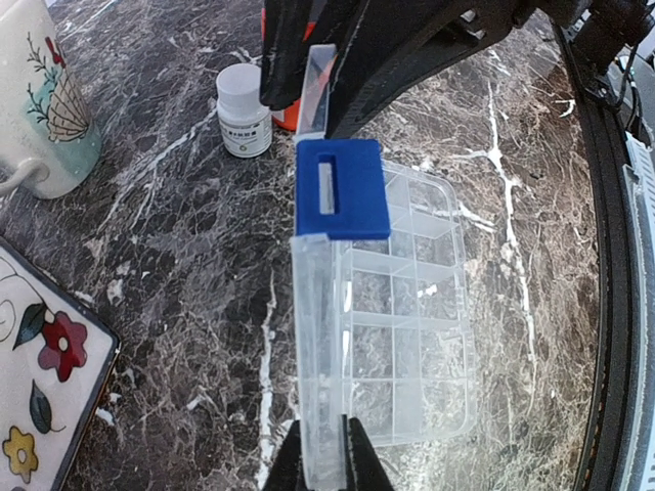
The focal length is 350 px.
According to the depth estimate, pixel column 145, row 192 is 21.4 cm from the camera.
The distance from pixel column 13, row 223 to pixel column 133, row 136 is 11.8 cm.
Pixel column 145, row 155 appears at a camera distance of 22.5 cm.
